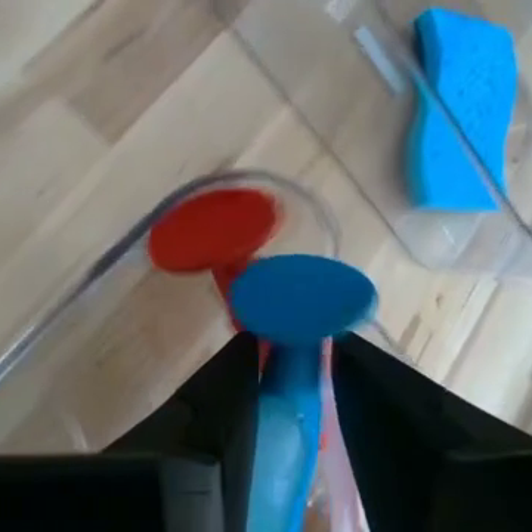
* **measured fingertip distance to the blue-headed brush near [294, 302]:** 0.7 inches
